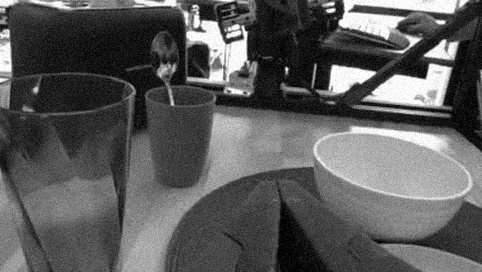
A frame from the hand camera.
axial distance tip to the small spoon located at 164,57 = 38 centimetres
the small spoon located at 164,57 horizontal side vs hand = Left
